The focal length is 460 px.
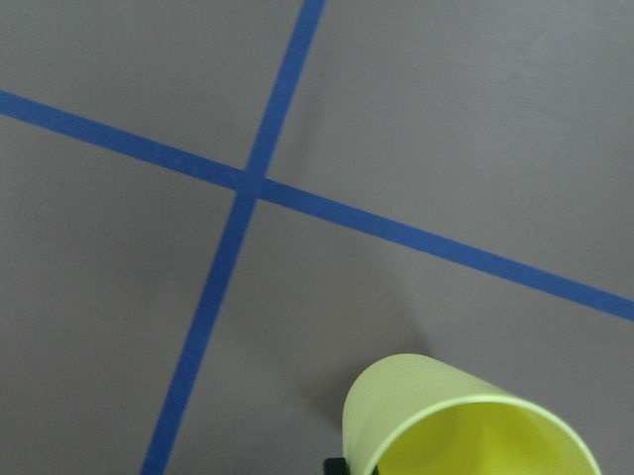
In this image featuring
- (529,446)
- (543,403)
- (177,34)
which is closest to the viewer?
(529,446)

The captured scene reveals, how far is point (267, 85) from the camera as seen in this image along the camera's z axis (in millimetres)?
219

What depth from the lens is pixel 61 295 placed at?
0.680 feet

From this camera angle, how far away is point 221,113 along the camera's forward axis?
216 millimetres

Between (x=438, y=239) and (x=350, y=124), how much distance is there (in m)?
0.071

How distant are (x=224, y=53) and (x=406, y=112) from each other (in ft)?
0.301

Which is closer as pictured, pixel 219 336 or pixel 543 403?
pixel 219 336

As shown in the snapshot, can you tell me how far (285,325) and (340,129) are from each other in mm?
98

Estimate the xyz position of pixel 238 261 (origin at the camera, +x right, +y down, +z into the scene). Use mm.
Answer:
(-37, 10, 217)

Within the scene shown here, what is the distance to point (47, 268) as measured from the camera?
20.7cm

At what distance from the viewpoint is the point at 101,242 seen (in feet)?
0.687

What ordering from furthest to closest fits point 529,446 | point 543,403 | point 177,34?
point 543,403
point 177,34
point 529,446

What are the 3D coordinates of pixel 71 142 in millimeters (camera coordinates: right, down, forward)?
(-111, -44, 208)

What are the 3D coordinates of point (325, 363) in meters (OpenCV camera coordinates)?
(0.004, 0.060, 0.223)

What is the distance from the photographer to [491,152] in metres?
0.232

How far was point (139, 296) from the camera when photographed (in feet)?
0.692

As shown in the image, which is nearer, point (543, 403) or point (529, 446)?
point (529, 446)

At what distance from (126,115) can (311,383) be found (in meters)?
0.153

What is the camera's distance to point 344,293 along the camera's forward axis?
0.727 ft

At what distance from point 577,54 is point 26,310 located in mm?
296

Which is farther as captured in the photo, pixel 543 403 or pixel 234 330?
pixel 543 403

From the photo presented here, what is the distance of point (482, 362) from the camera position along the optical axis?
0.233m

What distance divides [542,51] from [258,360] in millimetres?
211
